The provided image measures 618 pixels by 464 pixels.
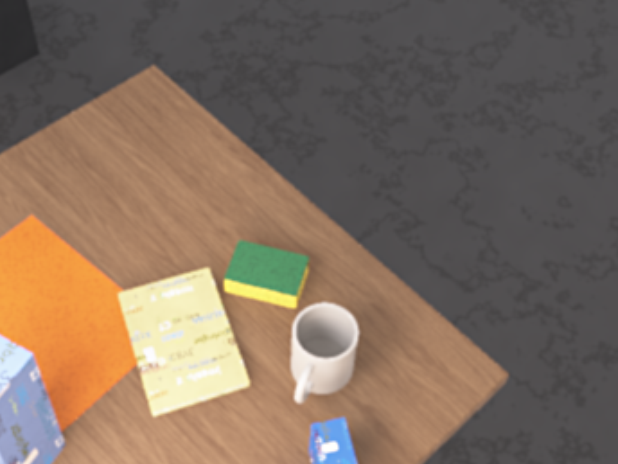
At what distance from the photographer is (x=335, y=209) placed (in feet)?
8.10

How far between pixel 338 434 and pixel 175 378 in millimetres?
220

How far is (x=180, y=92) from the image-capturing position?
4.961 feet

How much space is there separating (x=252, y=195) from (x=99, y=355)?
0.30m

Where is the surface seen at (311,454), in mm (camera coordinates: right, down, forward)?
(4, 251, 1176)

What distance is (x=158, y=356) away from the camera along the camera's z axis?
124.5 centimetres

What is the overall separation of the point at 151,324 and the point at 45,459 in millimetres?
203

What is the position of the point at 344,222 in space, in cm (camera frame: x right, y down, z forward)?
(8.5, -2.4, 244.7)

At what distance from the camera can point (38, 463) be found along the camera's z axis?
114.2cm

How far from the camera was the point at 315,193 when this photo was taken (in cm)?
249.4

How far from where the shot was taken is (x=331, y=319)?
1.24 metres

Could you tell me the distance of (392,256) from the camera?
2394mm

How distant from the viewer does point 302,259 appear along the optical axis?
1.31 metres

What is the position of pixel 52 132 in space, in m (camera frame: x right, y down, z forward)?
(-0.363, -0.142, 1.459)

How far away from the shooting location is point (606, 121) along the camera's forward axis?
2.67 m
